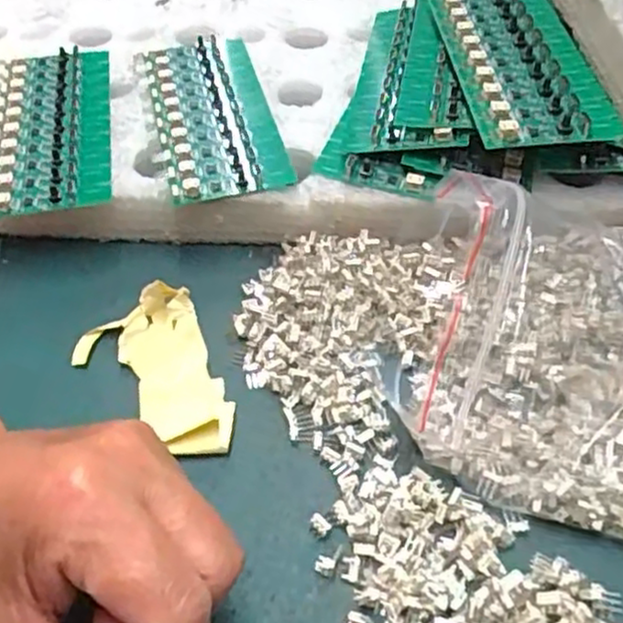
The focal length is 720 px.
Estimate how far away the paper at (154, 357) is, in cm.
31.2
